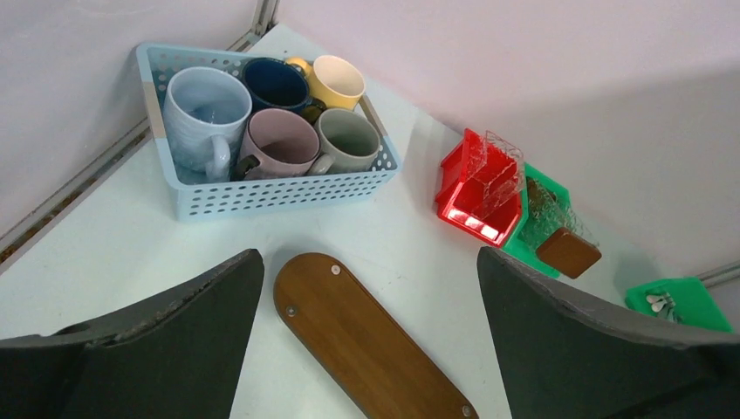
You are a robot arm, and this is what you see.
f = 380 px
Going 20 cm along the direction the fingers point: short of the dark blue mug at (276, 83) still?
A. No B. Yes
B.
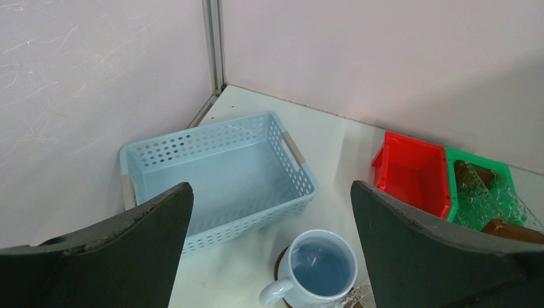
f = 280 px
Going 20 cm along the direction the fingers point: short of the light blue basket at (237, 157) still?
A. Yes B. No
A.
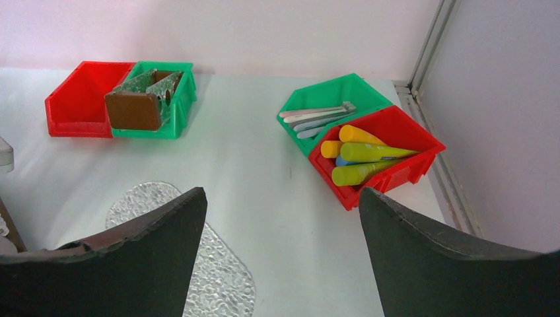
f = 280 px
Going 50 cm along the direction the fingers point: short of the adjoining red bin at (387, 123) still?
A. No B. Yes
A.
